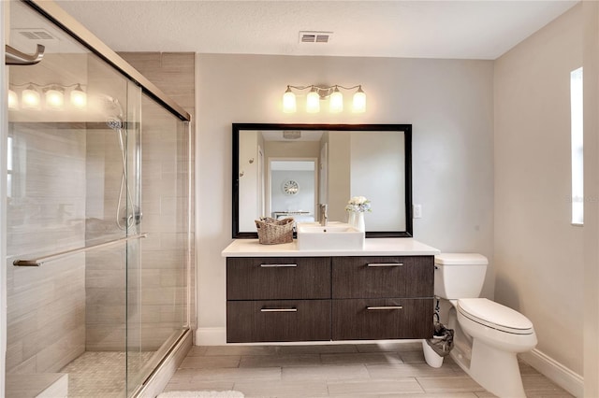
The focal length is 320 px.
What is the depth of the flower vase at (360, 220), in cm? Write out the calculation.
Opposite edges: (360, 211), (360, 231)
Physical span ~ 14.5 cm
Span in the image = 231 - 211 = 20 px
Distance from the camera = focal length * physical span / span in the image = 320 * 14.5 / 20 = 232.0 cm
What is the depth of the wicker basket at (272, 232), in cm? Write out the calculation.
Opposite edges: (256, 228), (294, 228)
Physical span ~ 26.4 cm
Span in the image = 294 - 256 = 38 px
Distance from the camera = focal length * physical span / span in the image = 320 * 26.4 / 38 = 222.3 cm
